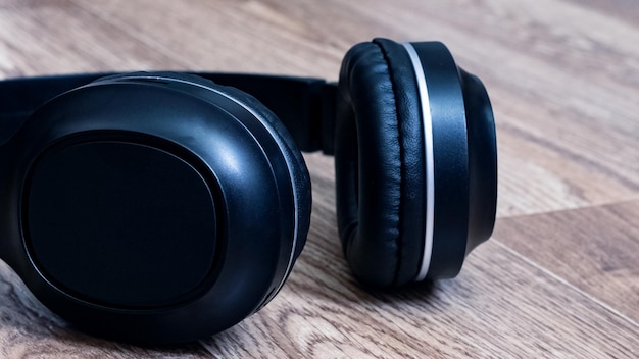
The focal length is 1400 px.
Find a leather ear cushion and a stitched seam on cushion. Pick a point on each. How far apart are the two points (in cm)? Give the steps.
Leather ear cushion: at (380, 163), depth ≈ 45.2 cm
Stitched seam on cushion: at (400, 164), depth ≈ 45.2 cm
Gap across the image ≈ 0.7 cm
Depth gap = 45.2 - 45.2 = 0.0 cm
Distance = √(gap across the image² + depth gap²) = √(0.7² + 0.0²) = 0.7 cm
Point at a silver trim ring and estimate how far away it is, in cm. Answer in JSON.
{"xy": [429, 159], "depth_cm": 44.9}
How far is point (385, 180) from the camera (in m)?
0.452
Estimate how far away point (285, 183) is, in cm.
43.1
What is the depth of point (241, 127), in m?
0.429
